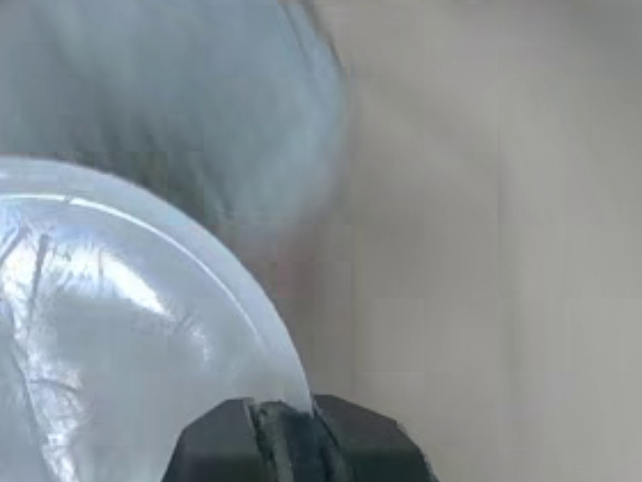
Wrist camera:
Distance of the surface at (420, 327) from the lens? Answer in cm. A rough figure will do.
30
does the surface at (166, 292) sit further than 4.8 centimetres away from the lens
yes
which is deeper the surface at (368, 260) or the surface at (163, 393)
surface at (368, 260)
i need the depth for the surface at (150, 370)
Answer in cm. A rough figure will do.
11
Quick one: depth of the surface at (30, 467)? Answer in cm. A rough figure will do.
10
